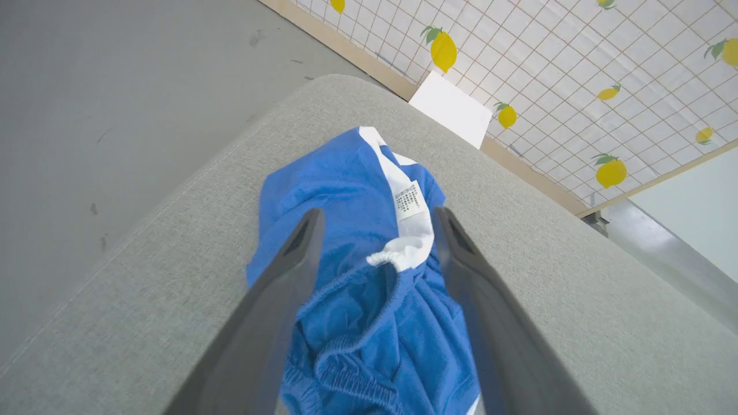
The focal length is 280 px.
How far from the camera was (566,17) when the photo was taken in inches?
22.78

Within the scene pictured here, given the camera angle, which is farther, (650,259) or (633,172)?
(650,259)

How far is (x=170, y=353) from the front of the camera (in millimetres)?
183

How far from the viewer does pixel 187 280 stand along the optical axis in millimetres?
206

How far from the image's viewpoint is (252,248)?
0.747 feet

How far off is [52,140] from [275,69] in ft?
1.730

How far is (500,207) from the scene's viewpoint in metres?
0.332

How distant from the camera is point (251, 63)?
788mm

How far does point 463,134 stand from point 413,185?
0.544 meters

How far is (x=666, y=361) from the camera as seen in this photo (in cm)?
30.5

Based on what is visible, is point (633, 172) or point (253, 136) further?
point (633, 172)

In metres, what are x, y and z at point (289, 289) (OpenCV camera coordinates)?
(-0.022, 0.025, 0.077)

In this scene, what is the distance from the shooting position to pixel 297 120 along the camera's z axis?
12.46 inches

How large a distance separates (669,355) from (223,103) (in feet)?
3.037

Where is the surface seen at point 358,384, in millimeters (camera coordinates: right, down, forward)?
(-5, 116, 171)

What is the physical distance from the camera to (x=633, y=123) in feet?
2.157

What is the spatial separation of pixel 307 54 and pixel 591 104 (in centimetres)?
79.1

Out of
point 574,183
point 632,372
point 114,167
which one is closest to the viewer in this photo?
point 632,372

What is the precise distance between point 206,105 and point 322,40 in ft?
1.376

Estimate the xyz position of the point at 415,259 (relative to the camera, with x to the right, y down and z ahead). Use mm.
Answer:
(29, 39, 174)

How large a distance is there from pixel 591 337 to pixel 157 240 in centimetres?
41.7

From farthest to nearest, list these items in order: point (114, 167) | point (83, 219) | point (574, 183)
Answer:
point (574, 183), point (114, 167), point (83, 219)

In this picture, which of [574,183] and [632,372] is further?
[574,183]
